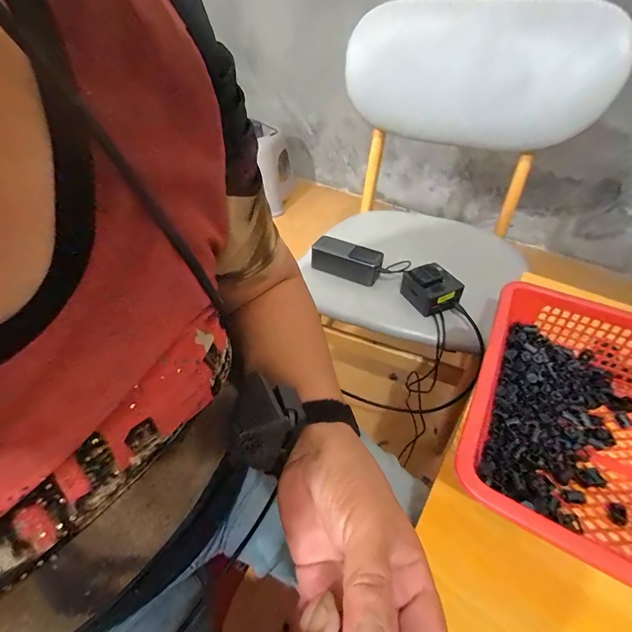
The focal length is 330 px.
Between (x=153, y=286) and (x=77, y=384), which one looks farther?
(x=153, y=286)

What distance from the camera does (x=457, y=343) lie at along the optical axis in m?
0.527

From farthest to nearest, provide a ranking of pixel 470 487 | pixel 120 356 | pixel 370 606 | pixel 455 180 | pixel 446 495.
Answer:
1. pixel 455 180
2. pixel 446 495
3. pixel 470 487
4. pixel 120 356
5. pixel 370 606

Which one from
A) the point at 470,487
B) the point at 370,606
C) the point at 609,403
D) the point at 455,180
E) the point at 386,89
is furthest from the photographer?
the point at 455,180

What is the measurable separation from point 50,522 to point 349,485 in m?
0.149

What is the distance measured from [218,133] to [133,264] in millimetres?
90

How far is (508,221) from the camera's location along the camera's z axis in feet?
2.420

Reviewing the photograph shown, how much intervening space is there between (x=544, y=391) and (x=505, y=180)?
113.7cm

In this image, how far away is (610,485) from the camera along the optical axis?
265 mm

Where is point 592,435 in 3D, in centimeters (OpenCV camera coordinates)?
(24.3, 10.5, 28.8)

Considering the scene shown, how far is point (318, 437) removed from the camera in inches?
8.33

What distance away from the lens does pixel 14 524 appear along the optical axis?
15.1 cm

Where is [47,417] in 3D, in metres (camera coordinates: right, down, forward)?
(-0.115, 0.043, 0.141)

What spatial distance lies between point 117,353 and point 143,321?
1.9 cm

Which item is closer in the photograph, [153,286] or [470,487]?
[153,286]

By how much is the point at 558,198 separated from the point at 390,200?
0.693 metres

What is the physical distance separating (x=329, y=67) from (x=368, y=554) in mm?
1899

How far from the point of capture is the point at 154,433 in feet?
0.625

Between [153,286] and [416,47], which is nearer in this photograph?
[153,286]

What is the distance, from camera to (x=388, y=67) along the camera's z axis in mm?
837

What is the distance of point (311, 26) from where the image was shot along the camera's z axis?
4.891 feet

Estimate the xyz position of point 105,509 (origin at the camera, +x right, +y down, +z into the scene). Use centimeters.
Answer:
(-11.8, 10.9, 18.5)

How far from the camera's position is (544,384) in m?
0.309
